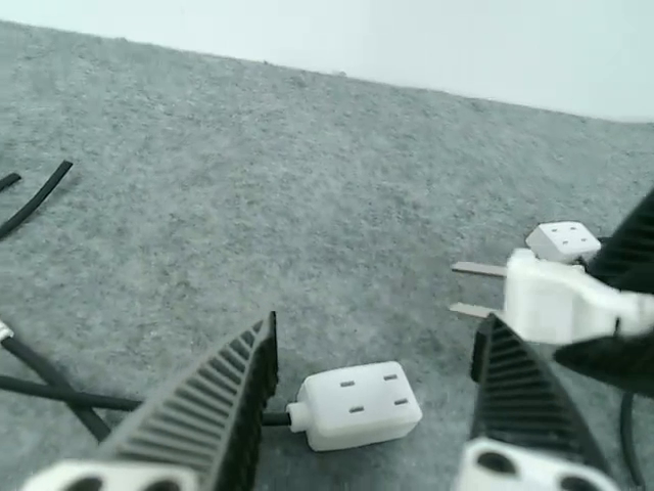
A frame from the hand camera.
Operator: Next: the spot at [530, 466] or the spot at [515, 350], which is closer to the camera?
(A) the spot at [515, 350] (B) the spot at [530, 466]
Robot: (B) the spot at [530, 466]
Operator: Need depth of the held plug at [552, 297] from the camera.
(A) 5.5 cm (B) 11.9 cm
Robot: (B) 11.9 cm
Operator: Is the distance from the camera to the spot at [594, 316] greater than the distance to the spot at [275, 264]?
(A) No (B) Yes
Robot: (A) No
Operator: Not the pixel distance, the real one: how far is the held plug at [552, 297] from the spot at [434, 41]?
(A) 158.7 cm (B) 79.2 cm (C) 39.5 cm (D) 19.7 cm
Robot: (C) 39.5 cm
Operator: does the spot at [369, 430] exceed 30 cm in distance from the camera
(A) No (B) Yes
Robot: (A) No
